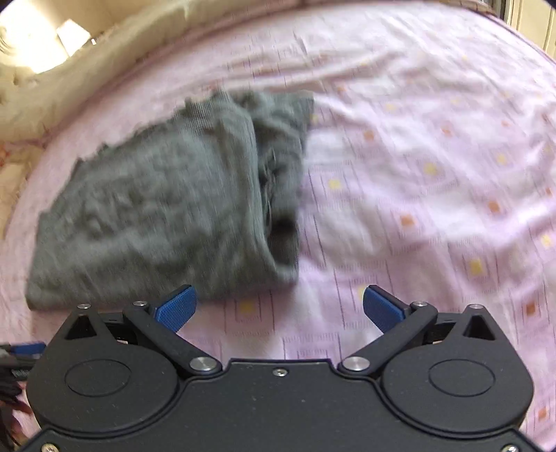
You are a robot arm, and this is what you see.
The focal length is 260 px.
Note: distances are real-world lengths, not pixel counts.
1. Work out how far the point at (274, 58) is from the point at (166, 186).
Going straight from the point at (274, 58) to the point at (166, 186) covers 25 centimetres.
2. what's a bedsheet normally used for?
covering a mattress
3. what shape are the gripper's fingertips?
They're wide and rounded, like flat paddles.
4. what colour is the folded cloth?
dark grey
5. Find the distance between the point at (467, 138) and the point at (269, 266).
The segment joining the point at (467, 138) and the point at (269, 266) has a length of 21 centimetres.
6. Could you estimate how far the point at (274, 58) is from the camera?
The distance from the camera to the point at (274, 58) is 32 centimetres.
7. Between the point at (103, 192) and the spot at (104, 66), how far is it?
Between the spot at (104, 66) and the point at (103, 192), the distance is 53 centimetres.
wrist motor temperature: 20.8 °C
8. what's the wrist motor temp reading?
20.8 °C
